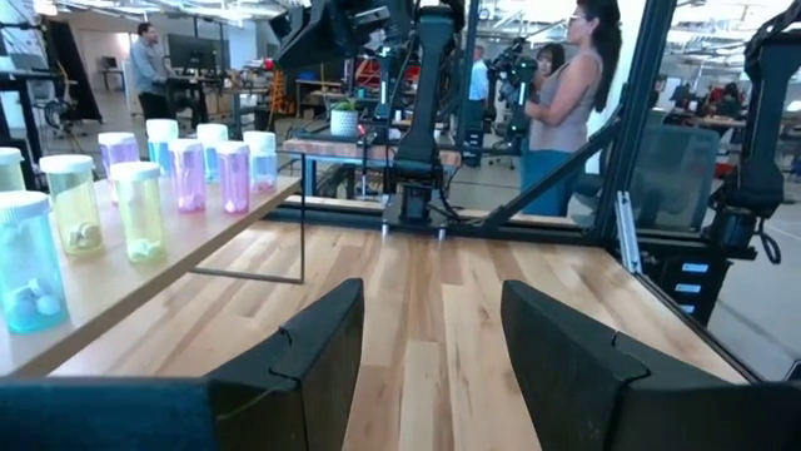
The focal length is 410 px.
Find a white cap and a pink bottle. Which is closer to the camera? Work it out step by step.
White cap: pixel (59, 163), depth ≈ 24.8 cm
Pink bottle: pixel (188, 174), depth ≈ 35.0 cm
Comparison: 24.8 < 35.0
Closer: white cap
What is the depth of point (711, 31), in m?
3.756
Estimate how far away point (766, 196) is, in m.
0.695
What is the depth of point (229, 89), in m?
4.368
